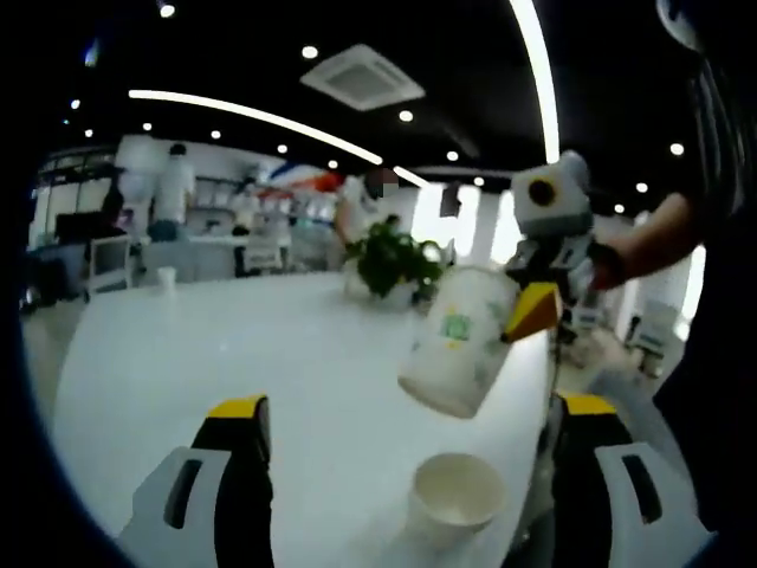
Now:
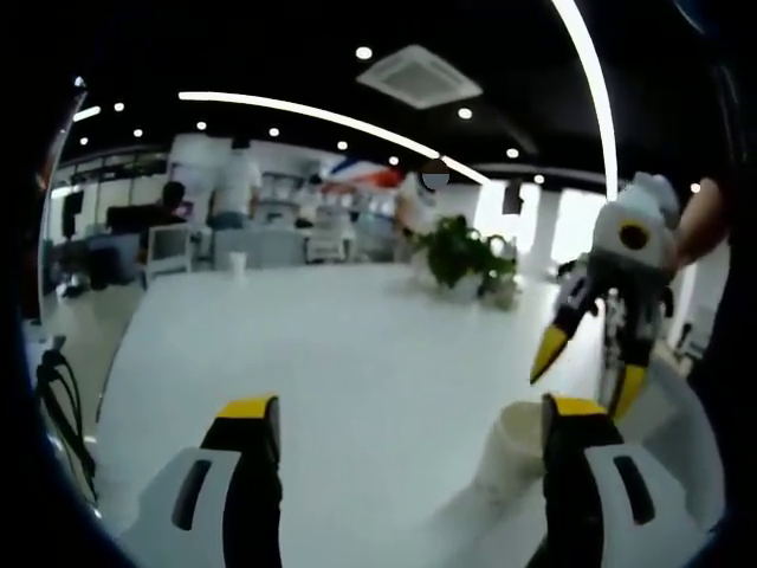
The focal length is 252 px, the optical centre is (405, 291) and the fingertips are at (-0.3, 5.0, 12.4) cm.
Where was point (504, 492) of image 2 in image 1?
[440, 540]
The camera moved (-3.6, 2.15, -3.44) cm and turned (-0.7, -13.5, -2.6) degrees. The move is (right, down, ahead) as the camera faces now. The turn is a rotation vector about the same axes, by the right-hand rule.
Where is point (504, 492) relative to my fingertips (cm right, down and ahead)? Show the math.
Match in image 1: (440, 540)
Lens distortion: too large to triangulate
Depth by eye ≈ 17.7 cm
Right of the camera ≈ 9.9 cm
Down from the camera ≈ 20.1 cm
From the fingertips = (right, down, depth) − fingertips = (9.9, 20.1, 17.7) − (-0.3, 5.0, 12.4) = (10.2, 15.1, 5.3) cm
Is that point where the fingertips would close? no
